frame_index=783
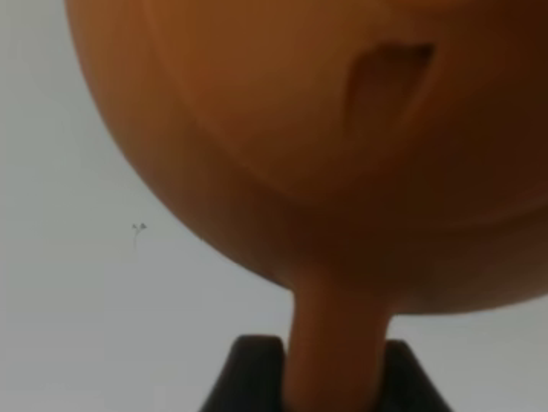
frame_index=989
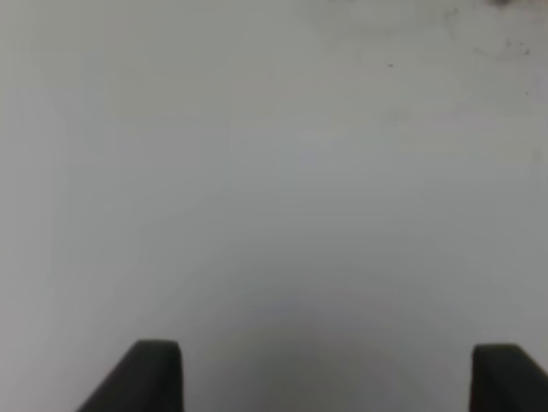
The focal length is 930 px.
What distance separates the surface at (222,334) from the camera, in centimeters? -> 33.7
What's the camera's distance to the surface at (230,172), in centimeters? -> 37.0
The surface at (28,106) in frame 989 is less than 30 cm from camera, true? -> No.
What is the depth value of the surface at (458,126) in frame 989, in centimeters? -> 37.8
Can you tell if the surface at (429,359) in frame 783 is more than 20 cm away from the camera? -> Yes.
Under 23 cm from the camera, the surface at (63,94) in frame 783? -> No.
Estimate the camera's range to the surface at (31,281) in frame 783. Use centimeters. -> 37.4
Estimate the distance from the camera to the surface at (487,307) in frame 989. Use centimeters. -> 33.8
